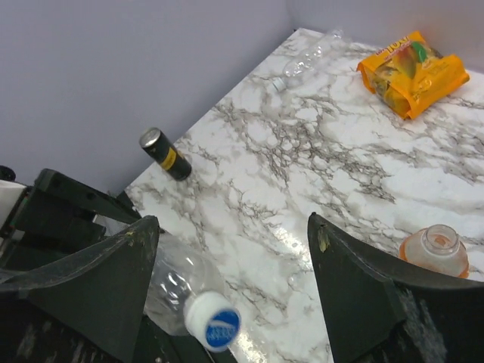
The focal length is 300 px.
Vector, fingertips to the orange bottle, camera axes x right, y down, z forward, cm.

(18.0, 4.1, 11.9)

